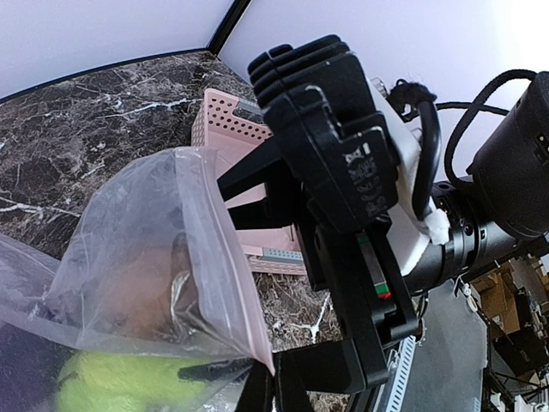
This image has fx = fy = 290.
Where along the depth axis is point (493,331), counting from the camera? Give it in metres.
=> 2.380 m
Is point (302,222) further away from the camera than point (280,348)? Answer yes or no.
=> no
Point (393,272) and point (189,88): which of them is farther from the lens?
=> point (189,88)
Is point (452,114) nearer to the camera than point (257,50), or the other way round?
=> point (452,114)
